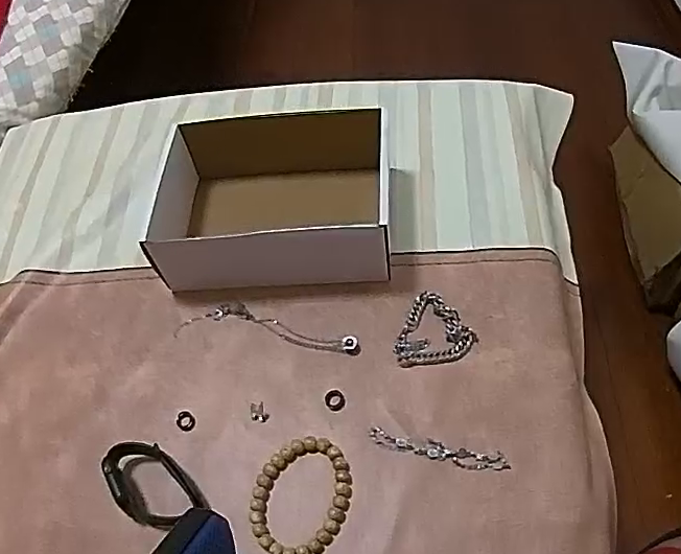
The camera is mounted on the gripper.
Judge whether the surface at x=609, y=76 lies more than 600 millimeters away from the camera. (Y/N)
Y.
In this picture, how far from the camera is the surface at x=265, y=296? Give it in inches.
19.8
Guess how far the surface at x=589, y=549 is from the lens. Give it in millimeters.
371
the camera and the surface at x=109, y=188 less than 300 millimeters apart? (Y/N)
N.
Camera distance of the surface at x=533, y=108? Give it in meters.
0.595
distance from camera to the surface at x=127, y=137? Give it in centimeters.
62.6
